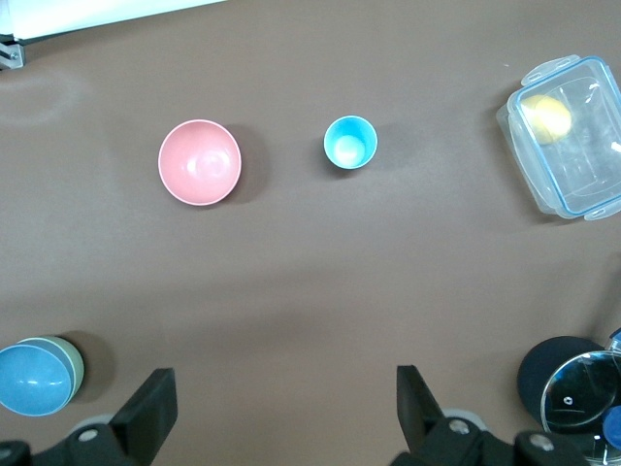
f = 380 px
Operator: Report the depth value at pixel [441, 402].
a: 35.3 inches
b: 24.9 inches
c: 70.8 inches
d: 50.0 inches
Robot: b
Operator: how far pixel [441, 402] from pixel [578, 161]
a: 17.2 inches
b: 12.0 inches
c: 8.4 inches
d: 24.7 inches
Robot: a
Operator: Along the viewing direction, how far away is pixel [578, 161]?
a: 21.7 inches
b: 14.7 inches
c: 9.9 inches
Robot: a
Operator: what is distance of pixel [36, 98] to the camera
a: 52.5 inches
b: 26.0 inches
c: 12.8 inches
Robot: b
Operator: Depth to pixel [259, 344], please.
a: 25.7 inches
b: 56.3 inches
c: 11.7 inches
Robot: a
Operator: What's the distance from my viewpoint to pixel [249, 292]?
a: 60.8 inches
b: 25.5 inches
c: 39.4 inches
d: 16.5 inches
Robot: b
